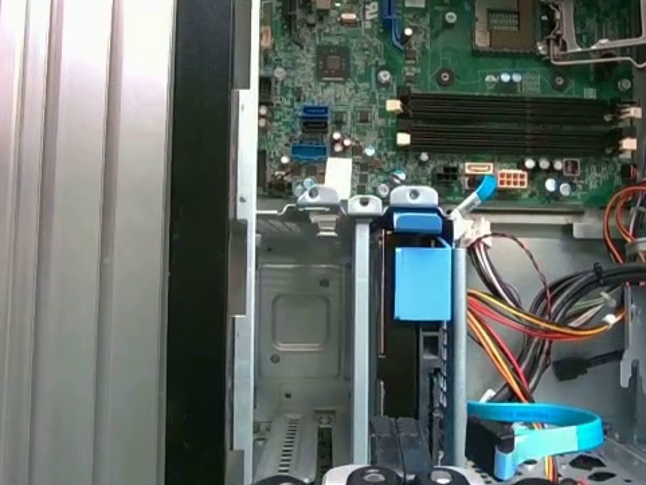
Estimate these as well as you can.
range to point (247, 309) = 179mm
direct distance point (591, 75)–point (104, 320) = 353mm
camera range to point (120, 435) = 348mm
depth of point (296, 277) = 344mm
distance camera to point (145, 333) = 350mm
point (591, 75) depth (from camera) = 331mm
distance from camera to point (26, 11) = 356mm
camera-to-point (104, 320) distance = 350mm
